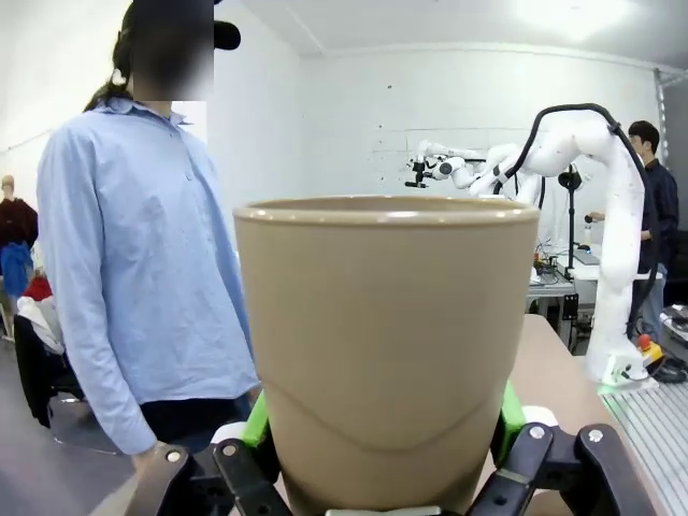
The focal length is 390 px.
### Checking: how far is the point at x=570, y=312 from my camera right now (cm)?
206.4 cm

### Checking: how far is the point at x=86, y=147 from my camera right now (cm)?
50.8 cm

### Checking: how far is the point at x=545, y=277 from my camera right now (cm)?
211.8 cm

